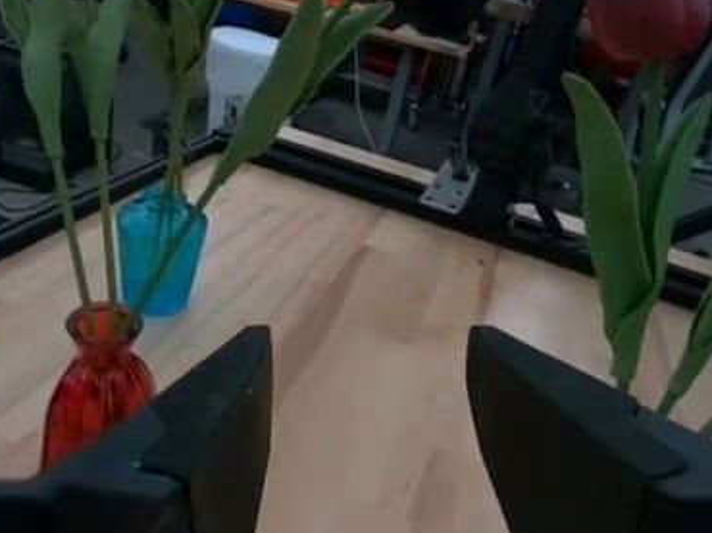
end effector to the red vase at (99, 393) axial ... 0.180 metres
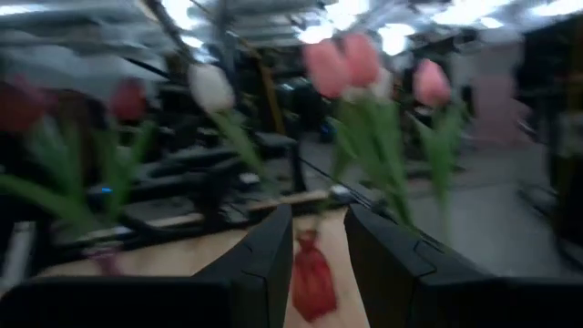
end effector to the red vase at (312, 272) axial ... 0.217 metres
